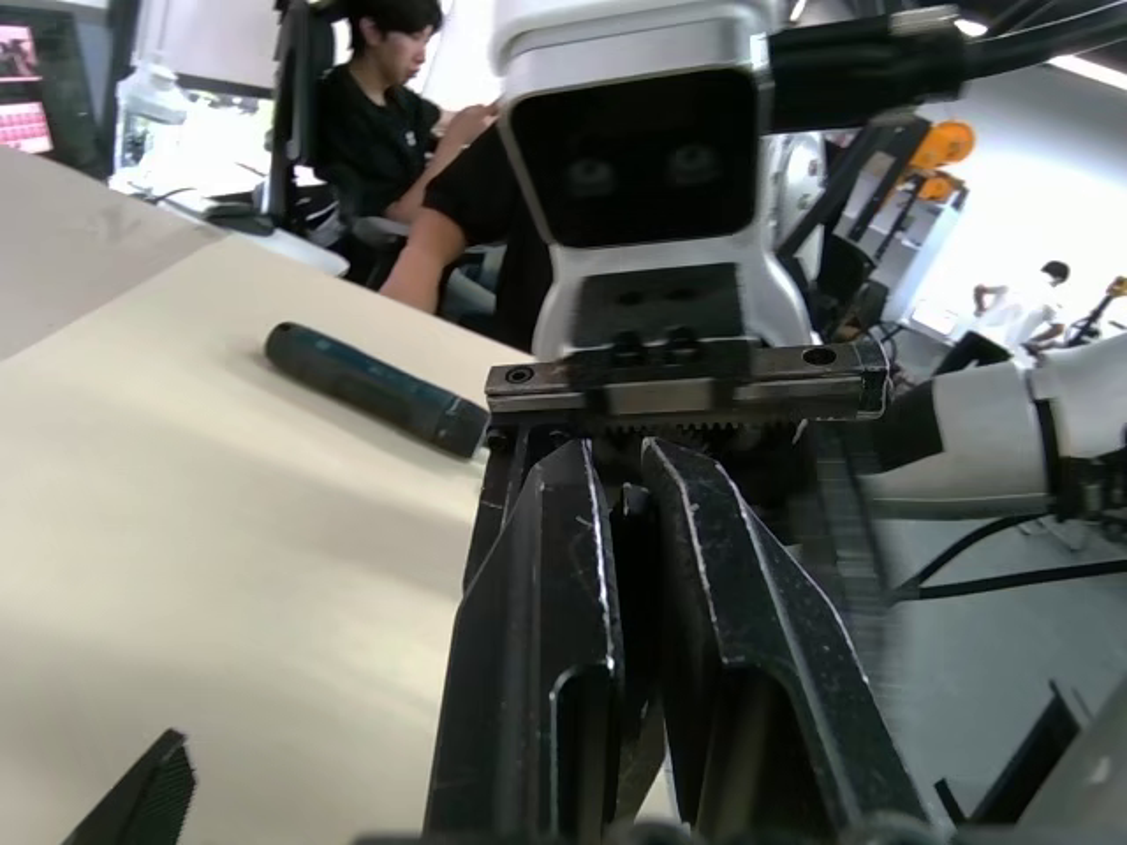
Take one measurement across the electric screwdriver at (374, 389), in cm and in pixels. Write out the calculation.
True span ~ 3.6 cm
Opposite edges: (363, 413), (386, 365)
Span in pixels = sqrt((386 - 363)**2 + (413 - 365)**2) = 53 px
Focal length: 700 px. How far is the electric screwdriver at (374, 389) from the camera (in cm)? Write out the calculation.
Depth = focal length * true span / span in pixels = 700 * 3.6 / 53 = 47.5 cm
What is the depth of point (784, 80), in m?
0.116
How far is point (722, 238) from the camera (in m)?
0.138
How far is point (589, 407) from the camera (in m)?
0.133
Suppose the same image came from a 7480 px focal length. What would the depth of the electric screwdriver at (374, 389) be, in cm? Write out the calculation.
Depth = focal length * true span / span in pixels = 7480 * 3.6 / 53 = 508.1 cm
